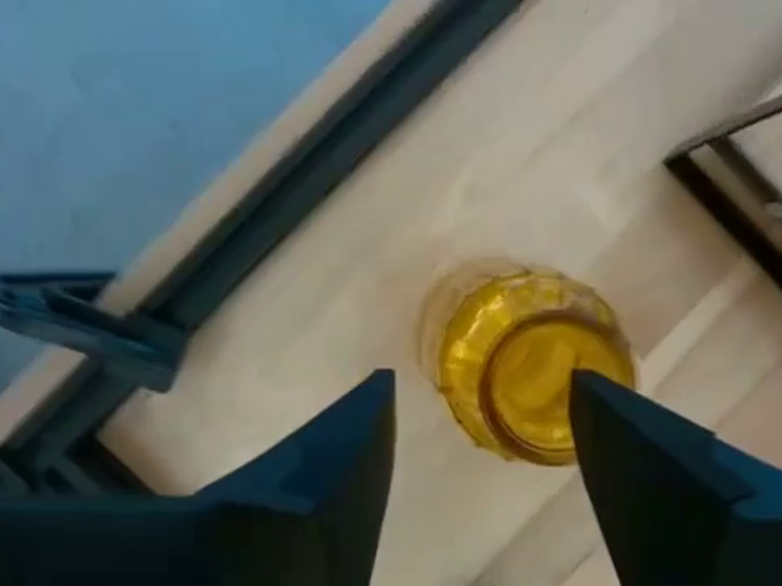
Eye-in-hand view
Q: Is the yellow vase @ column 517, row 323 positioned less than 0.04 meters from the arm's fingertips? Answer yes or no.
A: Yes
